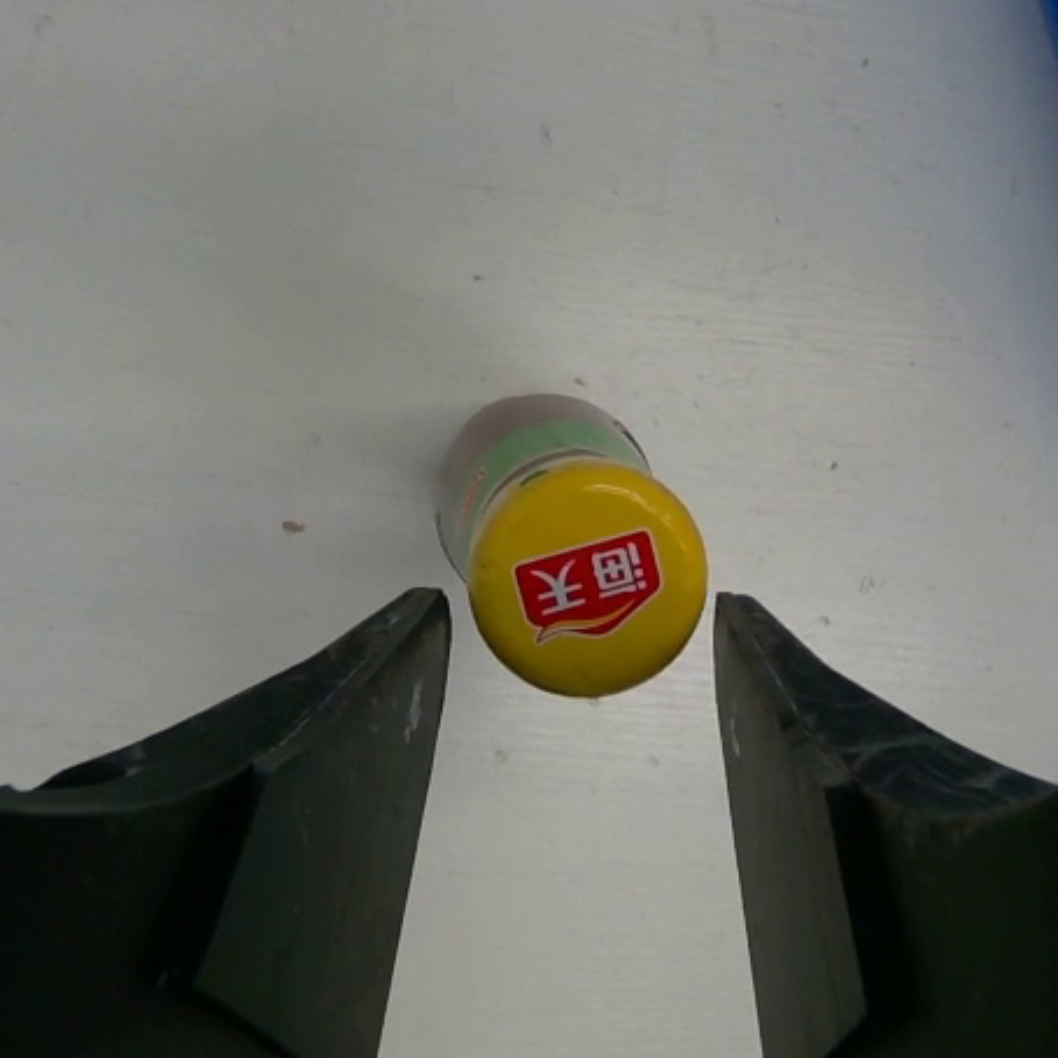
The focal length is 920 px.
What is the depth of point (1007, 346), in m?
0.329
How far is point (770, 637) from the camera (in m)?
0.118
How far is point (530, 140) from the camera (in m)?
0.298
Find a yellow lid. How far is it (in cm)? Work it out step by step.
Location: (588, 586)
Endpoints: (471, 579), (707, 579)
Span in pixels = 707 − 471 = 236 px
Actual span ≈ 3.2 cm
Distance = focal length × actual span / span in pixels = 920 × 3.2 / 236 = 12.5 cm
